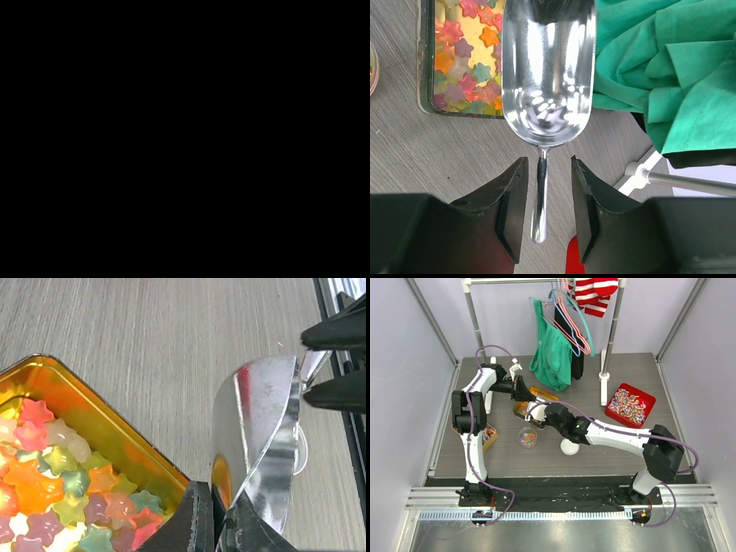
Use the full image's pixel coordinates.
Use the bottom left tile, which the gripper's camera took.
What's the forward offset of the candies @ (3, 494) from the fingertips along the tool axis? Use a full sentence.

Along the tool axis, the candies @ (3, 494) sits beyond the tool tip by 0.043 meters.

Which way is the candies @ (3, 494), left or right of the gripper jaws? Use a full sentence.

Relative to my fingers, the candies @ (3, 494) is on my left.

